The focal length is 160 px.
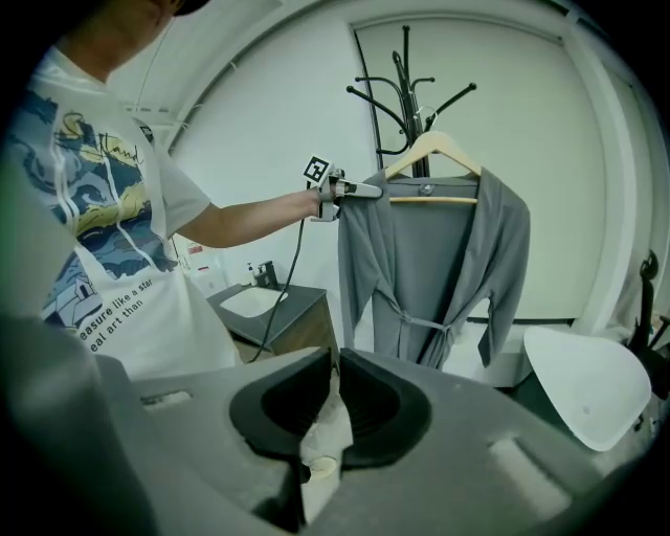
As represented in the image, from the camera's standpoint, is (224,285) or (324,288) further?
(224,285)

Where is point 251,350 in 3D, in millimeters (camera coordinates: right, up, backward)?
(-346, -345, -559)

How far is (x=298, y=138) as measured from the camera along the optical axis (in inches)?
30.83

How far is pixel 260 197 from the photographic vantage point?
996 millimetres

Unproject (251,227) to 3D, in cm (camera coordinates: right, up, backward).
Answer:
(-20.1, 9.2, -34.5)

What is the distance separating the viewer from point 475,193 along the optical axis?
27.3cm

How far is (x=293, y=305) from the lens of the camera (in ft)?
2.433

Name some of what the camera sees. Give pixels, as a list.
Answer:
- robe [440, 262]
- sink [255, 303]
- rack [403, 84]

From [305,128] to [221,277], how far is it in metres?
1.447

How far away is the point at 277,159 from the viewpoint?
872 millimetres

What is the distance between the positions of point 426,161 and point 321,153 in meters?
0.611

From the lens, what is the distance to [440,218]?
33.7cm

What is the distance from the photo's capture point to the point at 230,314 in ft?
2.209

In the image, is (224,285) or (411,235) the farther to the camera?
(224,285)

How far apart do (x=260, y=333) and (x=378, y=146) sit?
990 millimetres

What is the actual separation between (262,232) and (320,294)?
21.46 inches

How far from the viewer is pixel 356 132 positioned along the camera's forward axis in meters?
0.669

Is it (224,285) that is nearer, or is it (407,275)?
(407,275)
